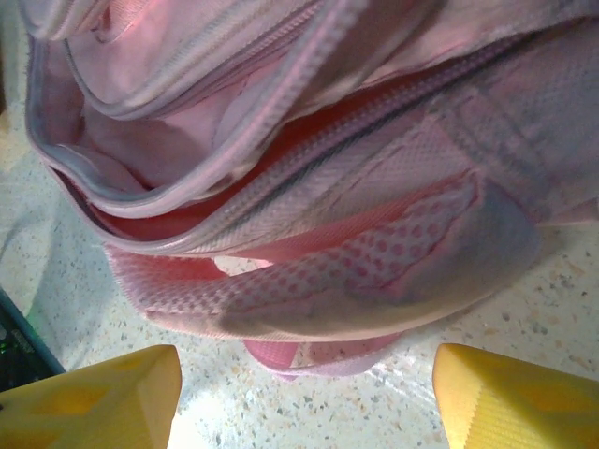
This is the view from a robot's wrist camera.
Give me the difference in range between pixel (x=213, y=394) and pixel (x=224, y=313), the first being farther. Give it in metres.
0.10 m
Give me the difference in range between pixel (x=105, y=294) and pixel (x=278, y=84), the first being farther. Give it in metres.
0.18 m
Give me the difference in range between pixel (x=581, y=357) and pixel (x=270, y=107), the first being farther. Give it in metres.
0.02 m
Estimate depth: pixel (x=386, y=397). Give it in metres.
0.13 m
